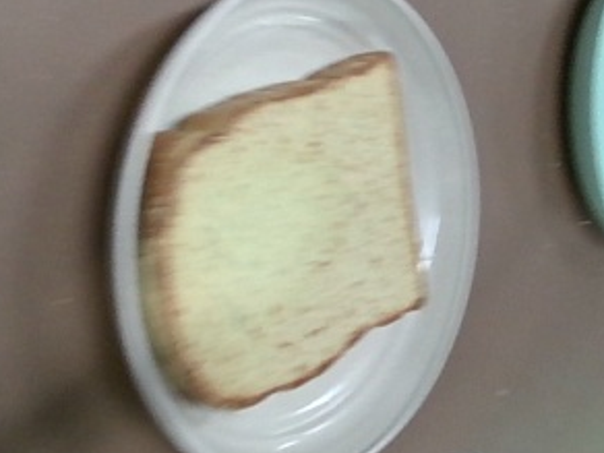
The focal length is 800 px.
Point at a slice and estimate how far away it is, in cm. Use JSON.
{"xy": [280, 245], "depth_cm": 29.9}
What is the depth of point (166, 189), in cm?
26.3
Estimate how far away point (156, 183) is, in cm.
26.3
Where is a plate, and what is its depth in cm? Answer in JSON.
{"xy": [292, 21], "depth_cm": 31.7}
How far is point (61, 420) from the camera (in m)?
0.265
